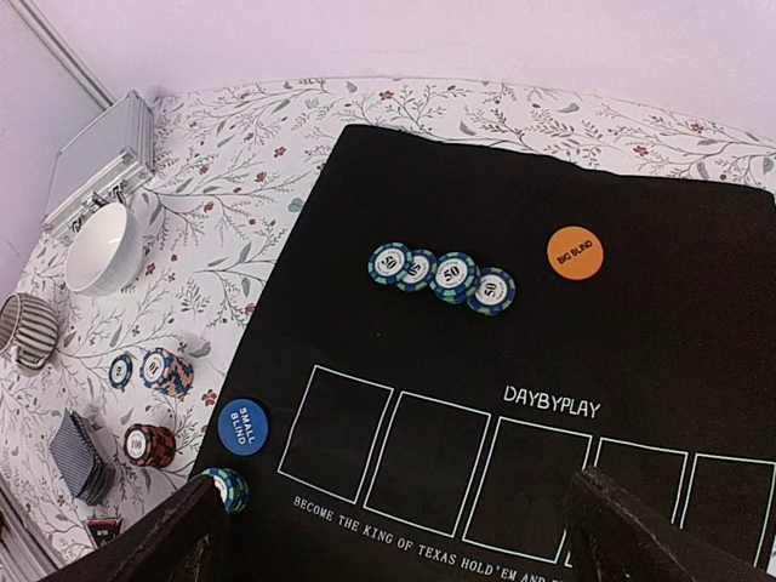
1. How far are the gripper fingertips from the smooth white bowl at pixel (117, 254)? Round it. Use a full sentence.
The gap from the gripper tips to the smooth white bowl at pixel (117, 254) is around 42 centimeters.
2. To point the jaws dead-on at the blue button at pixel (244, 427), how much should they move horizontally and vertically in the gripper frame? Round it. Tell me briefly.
Shift 12 centimeters to the left and 15 centimeters down.
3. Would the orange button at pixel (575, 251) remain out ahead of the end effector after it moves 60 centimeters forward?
no
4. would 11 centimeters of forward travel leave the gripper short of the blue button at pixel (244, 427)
yes
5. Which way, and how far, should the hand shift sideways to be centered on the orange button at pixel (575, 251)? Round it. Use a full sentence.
The TCP must translate sideways to align with the orange button at pixel (575, 251), by 15 centimeters to the right.
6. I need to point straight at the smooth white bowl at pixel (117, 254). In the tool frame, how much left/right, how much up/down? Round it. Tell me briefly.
Go 30 centimeters to the left and 4 centimeters down.
